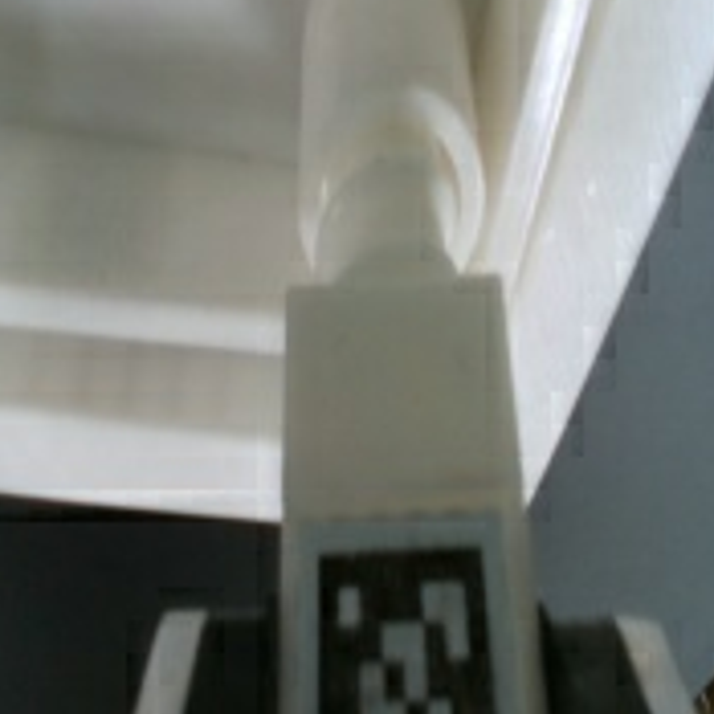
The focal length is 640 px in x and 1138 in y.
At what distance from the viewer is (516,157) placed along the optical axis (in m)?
0.11

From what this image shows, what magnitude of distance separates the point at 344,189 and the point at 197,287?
1.89 inches

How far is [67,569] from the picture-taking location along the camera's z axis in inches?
9.05

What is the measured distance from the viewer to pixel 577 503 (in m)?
0.22

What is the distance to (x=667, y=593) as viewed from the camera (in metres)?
0.25

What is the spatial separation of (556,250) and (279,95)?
6.0 cm

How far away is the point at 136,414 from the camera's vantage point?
0.14 m

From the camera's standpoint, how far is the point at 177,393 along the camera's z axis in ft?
0.48

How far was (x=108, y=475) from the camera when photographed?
0.15 metres

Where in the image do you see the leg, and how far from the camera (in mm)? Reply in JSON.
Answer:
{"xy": [401, 442], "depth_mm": 77}

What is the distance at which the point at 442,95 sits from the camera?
0.09 m

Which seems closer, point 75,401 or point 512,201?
point 512,201

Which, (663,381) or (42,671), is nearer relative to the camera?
(663,381)

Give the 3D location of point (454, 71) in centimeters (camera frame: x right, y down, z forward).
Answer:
(1.6, -2.7, 10.6)

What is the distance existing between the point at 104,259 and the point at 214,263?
21mm

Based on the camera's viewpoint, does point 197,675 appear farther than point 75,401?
No

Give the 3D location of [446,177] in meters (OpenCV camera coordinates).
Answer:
(0.013, -0.015, 0.094)
